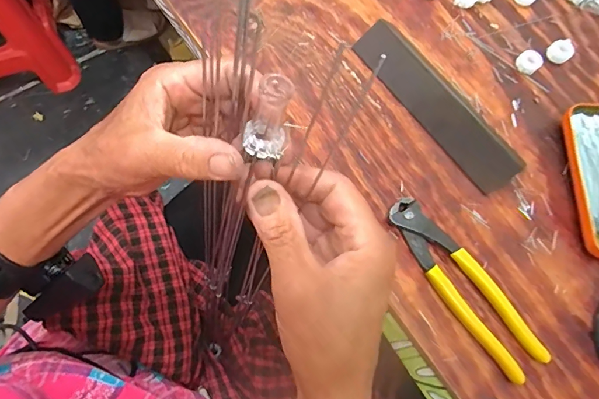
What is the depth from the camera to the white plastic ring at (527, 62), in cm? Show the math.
Edge pixels: (518, 71), (539, 53)
True span across the view ≈ 2.8 cm
Span in the image = √((539 - 518)² + (71 - 53)²) = 28 px
Focal length ≈ 420 px
Depth = focal length × true span / span in the image = 420 × 2.8 / 28 = 42.0 cm
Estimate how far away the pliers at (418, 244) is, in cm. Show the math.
Edge pixels: (401, 197), (539, 362)
True span across the view ≈ 18.2 cm
Span in the image = √((539 - 401)² + (362 - 197)²) = 215 px
Depth = focal length × true span / span in the image = 420 × 18.2 / 215 = 35.6 cm
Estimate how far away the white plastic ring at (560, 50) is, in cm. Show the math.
Edge pixels: (545, 51), (575, 51)
True span across the view ≈ 3.0 cm
Span in the image = 575 - 545 = 30 px
Depth = focal length × true span / span in the image = 420 × 3.0 / 30 = 42.0 cm
